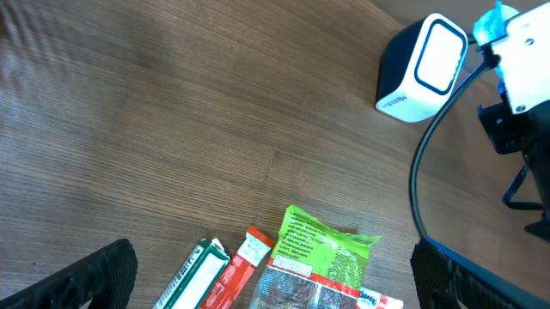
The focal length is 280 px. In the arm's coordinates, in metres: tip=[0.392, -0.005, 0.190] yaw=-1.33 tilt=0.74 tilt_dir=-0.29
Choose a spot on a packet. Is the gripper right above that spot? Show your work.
Packet: at (314, 273)
Spot straight below the gripper: (188, 218)
Error right in the image ≈ 0.136 m
Error up in the image ≈ -0.061 m
Image right, in the arm's axes = (cos(yaw), sin(yaw)) = (cos(-1.33), sin(-1.33)) = (0.238, -0.971)
Image up, in the arm's axes = (-sin(yaw), cos(yaw)) = (0.971, 0.238)
Move = error right × image right + error up × image up = 0.136 × (0.238, -0.971) + (-0.061) × (0.971, 0.238) = (-0.027, -0.147) m
New position = tip + move = (0.392, -0.005) + (-0.027, -0.147) = (0.365, -0.152) m
Distance to move = √((-0.027)² + (-0.147)²) = 0.149 m
Lined up (within 0.02 m)? 0.149 ≥ 0.02, so no
